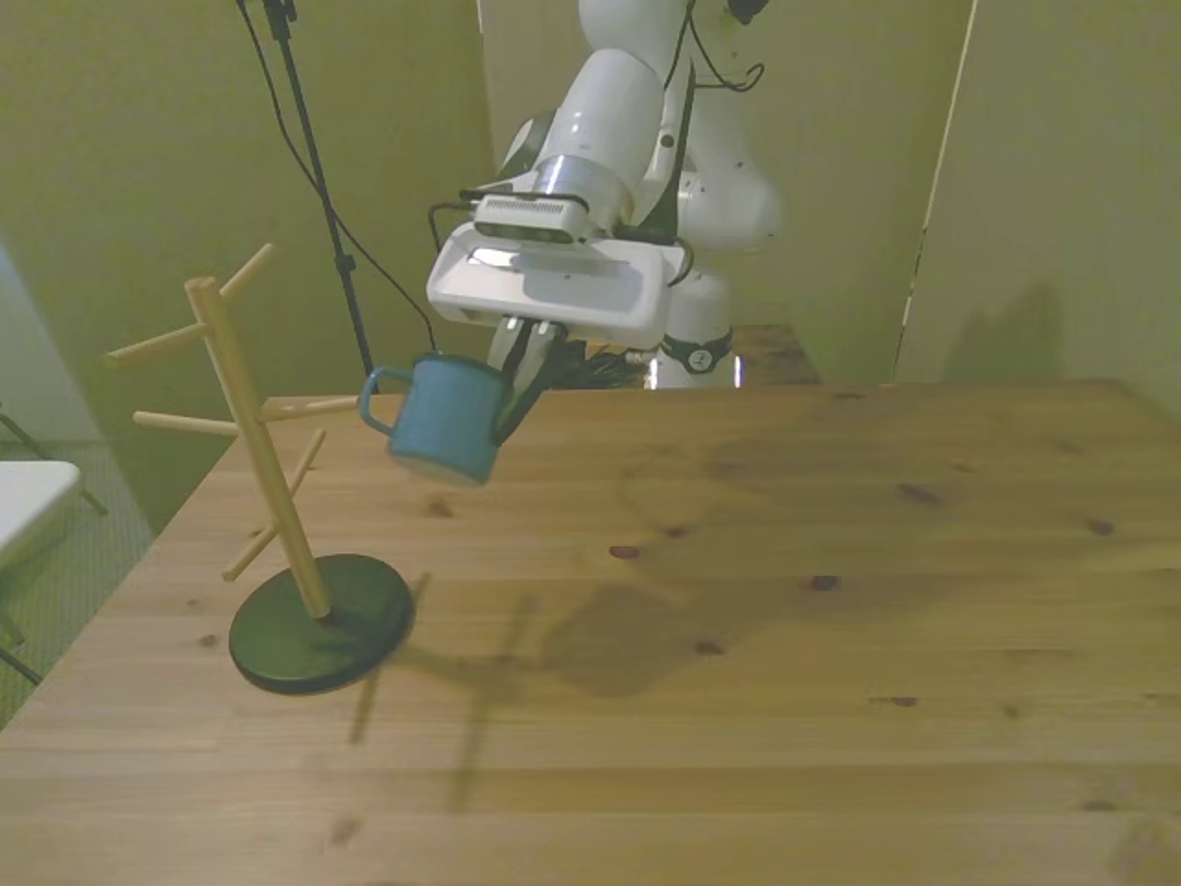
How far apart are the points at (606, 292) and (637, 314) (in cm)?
3.3
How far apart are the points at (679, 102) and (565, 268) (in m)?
0.289
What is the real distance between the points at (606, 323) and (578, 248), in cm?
7.2
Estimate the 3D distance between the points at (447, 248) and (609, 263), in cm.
14.1
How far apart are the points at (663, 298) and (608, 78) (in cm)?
19.6
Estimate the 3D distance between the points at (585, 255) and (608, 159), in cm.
8.0
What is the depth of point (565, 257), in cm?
56.3
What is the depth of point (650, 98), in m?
0.592
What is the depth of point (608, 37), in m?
0.724
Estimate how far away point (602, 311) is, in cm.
53.1
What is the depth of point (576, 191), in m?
0.551
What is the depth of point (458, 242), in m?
0.593
